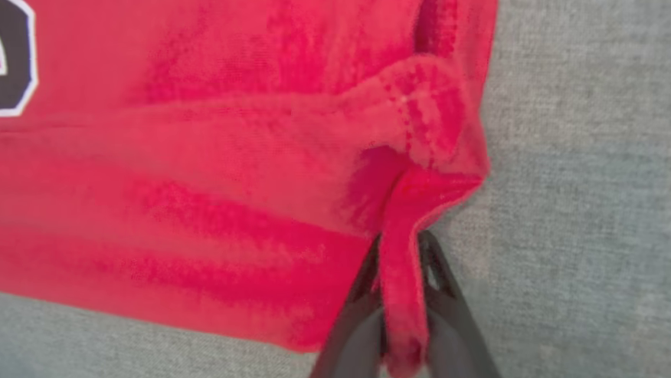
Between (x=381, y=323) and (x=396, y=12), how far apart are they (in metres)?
0.067

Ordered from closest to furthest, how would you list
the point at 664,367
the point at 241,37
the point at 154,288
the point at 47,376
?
the point at 664,367
the point at 241,37
the point at 154,288
the point at 47,376

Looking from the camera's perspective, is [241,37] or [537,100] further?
[241,37]

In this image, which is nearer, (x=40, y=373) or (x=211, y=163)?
(x=211, y=163)

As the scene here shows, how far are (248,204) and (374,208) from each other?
0.036 m

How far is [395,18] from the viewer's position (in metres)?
0.085

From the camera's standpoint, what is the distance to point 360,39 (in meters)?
0.089

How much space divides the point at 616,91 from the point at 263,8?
87 mm

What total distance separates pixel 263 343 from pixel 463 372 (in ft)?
0.239

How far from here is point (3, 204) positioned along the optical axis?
0.481ft

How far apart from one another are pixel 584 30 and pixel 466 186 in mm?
42

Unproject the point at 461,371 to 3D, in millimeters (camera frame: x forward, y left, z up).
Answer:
(59, -21, -30)

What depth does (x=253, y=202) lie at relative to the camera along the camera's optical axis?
107mm

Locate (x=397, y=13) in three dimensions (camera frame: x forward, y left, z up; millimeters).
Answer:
(84, -14, 39)

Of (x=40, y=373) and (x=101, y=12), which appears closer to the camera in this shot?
(x=101, y=12)

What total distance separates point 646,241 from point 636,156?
0.019 metres

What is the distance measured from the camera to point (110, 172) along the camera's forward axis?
126 mm

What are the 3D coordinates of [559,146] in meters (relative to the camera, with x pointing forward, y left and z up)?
(0.079, -0.050, 0.010)

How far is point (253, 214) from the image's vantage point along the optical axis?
10.8 cm

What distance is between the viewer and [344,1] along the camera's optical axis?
0.091m

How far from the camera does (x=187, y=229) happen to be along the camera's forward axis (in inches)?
4.62

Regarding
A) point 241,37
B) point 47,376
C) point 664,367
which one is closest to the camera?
point 664,367

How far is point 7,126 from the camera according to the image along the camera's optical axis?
5.67 inches
